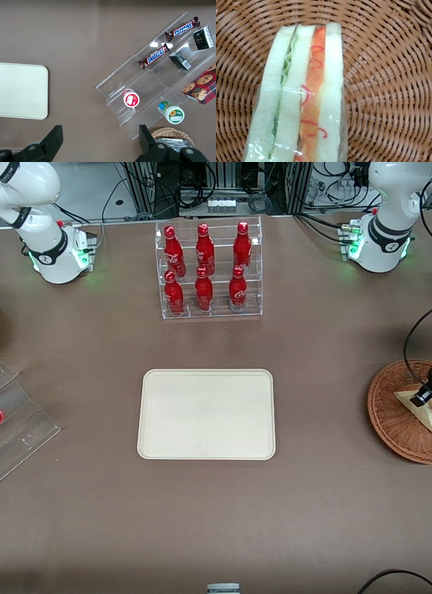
Query: How far do you reckon the basket @ (424, 103) is from the sandwich @ (297, 135) in millimetres? Answer in JSON.
Result: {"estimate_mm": 129}
Query: whats closer to the camera the basket @ (424, 103) or the sandwich @ (297, 135)
Answer in JSON.
Result: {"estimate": "sandwich"}
Query: How do the surface at (412, 155) and the surface at (307, 45) compare, which is closer to the camera? Answer in JSON.
Result: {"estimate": "surface at (307, 45)"}
Query: Depth to the surface at (424, 61), please. Measure in millimetres. Answer in JSON.
Result: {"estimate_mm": 211}
Query: Estimate depth: the surface at (343, 161). Measure in millimetres. Answer in JSON.
Result: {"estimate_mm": 128}
Query: Work out how far the surface at (410, 37) is from the camera's viewpoint. Measure in millimetres. Answer in JSON.
Result: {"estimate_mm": 207}
Query: I'd like the distance from the camera to the surface at (389, 7). Measure in millimetres. Answer in JSON.
Result: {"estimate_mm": 207}
